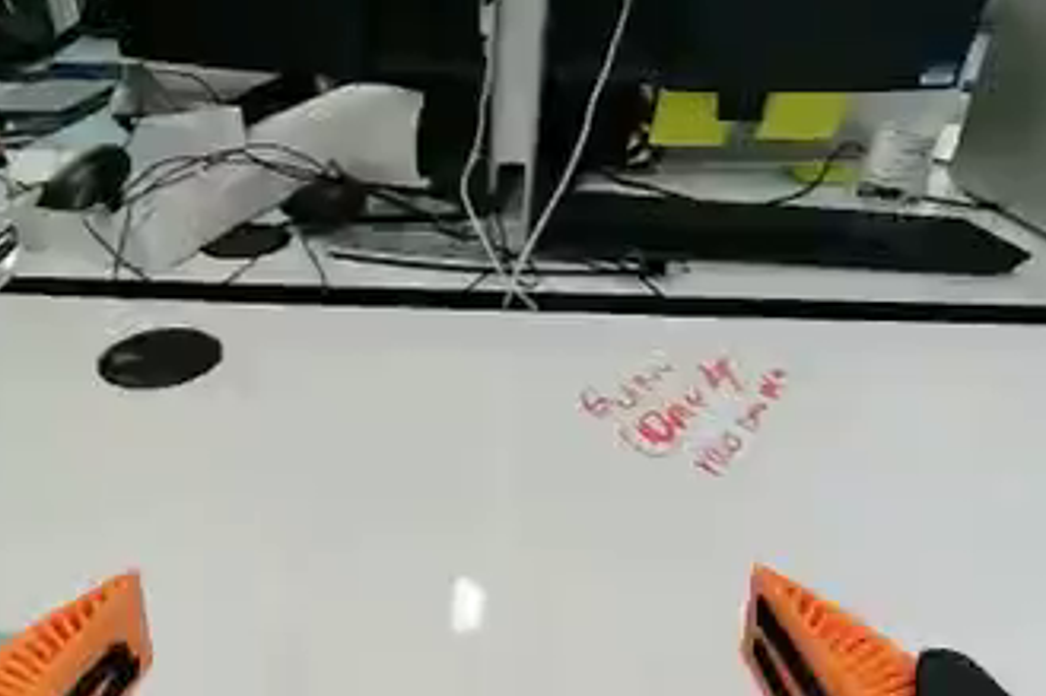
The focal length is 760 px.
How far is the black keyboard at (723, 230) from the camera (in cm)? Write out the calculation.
Real size ≈ 41.5 cm
Endpoints: (552, 222), (1015, 245)
Size in the image = sqrt((1015 - 552)^2 + (245 - 222)^2) = 464 px
Depth = focal length * real size / size in the image = 760 * 41.5 / 464 = 68.0 cm
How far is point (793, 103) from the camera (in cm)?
72.4
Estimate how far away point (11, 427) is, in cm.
48.2
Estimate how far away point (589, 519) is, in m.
0.424
